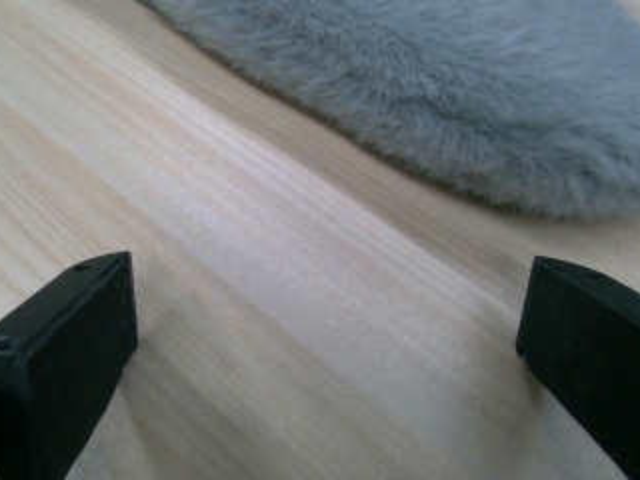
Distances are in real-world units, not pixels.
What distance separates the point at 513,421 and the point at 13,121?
15.7 cm

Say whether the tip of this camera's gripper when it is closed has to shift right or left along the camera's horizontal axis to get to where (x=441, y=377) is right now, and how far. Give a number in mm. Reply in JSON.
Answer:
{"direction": "right", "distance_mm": 28}

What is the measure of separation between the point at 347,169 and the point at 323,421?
68 mm

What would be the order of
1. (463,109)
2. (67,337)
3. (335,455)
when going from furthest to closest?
1. (463,109)
2. (335,455)
3. (67,337)

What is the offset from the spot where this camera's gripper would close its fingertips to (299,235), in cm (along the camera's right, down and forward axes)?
(-0.5, -0.8, 0.1)

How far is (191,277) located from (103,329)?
0.037 m

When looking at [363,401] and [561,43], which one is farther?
[561,43]

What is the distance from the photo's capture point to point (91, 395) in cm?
6.6

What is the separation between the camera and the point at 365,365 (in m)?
0.100

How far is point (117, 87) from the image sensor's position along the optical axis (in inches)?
5.27

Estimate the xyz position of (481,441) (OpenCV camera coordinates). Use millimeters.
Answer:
(34, 42, 94)

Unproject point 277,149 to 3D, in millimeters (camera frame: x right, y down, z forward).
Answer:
(-13, -27, 128)

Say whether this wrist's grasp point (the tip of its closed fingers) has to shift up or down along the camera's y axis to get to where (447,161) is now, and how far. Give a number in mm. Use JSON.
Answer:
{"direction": "up", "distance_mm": 28}

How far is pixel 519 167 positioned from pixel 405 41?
4.9 centimetres

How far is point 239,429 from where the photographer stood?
9.1 cm

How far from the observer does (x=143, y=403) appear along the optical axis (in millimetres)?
92

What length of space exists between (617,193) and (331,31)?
8.4 centimetres

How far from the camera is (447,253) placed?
0.383 ft

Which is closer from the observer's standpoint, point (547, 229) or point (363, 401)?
point (363, 401)

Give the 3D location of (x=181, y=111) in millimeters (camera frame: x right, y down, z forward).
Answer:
(-43, -40, 131)

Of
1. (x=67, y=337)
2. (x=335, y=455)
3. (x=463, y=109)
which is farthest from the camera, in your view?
(x=463, y=109)

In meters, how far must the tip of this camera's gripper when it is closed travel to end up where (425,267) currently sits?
0.027

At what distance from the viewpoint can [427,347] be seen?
0.103m

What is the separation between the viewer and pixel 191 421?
0.091 metres

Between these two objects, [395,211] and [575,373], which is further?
[395,211]

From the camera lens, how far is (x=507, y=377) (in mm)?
101

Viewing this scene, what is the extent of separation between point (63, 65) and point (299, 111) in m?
0.081
